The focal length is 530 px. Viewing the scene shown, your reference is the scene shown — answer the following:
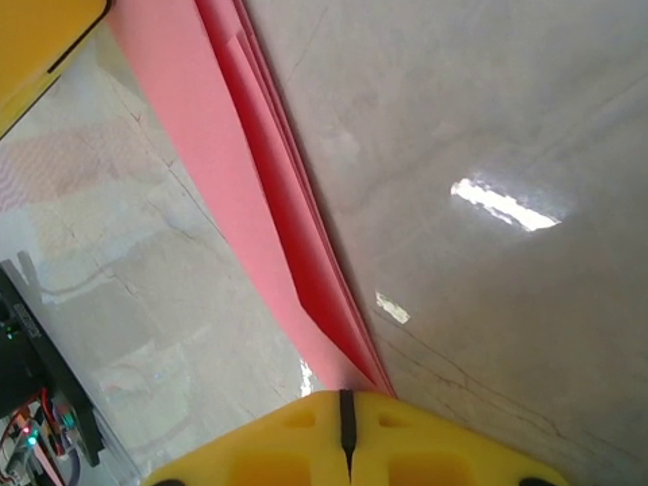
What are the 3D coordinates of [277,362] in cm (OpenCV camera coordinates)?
(-1.0, 2.5, 11.5)

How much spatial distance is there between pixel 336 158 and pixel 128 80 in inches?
2.69

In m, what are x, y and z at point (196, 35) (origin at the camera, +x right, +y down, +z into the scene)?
(-0.021, -0.034, 0.087)

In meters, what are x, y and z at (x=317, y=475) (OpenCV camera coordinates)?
(-0.001, 0.028, 0.065)

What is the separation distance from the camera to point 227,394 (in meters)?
0.147

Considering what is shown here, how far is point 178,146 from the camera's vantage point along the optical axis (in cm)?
11.0

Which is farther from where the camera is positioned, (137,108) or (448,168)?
(137,108)

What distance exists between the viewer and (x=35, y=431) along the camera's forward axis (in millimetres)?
431

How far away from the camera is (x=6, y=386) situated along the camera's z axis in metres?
0.386

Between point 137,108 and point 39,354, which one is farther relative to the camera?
point 39,354

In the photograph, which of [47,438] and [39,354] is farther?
[47,438]

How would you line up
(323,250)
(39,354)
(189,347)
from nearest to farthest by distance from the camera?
(323,250) → (189,347) → (39,354)

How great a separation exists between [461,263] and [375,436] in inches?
1.08

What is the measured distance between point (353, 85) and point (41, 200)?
21.3 centimetres

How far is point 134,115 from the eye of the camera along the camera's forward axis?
12.5 centimetres

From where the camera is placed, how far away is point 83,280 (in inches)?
9.07

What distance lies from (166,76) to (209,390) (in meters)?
0.093

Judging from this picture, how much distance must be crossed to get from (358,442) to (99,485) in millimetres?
448

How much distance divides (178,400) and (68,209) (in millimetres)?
85

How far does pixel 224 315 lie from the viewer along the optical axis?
12.8cm

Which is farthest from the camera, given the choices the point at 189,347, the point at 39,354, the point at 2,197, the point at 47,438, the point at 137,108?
the point at 47,438

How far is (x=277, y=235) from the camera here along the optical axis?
3.59 inches

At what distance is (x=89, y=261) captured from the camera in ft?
0.688
